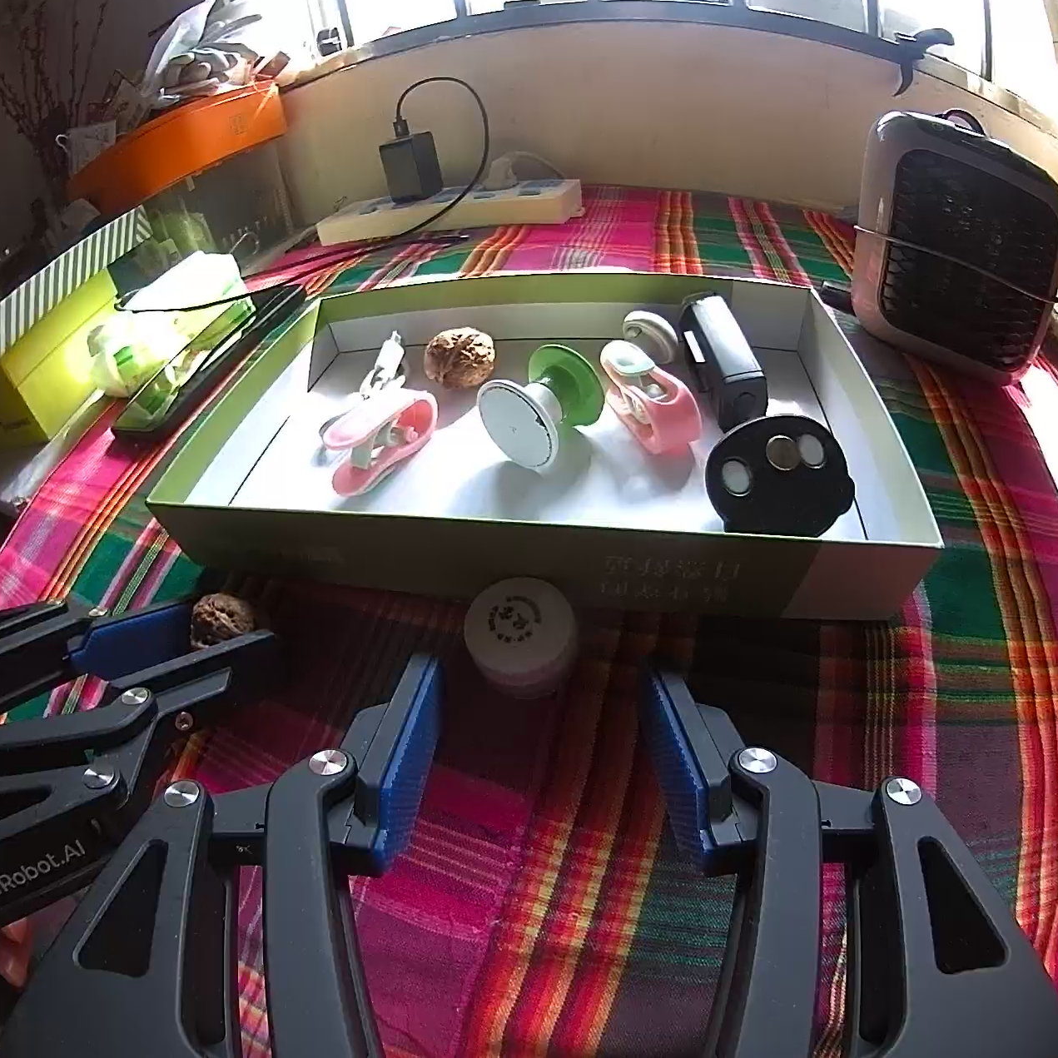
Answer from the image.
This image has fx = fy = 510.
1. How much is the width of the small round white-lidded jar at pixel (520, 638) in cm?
Roughly 2.8 centimetres.
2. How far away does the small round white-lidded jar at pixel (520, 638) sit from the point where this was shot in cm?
Roughly 11.9 centimetres.
